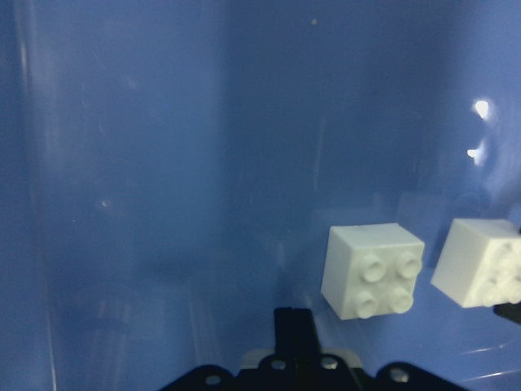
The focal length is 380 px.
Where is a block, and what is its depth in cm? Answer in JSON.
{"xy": [373, 261], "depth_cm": 13.9}
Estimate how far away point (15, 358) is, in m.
0.14
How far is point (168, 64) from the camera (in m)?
0.12
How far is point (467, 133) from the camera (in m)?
0.16
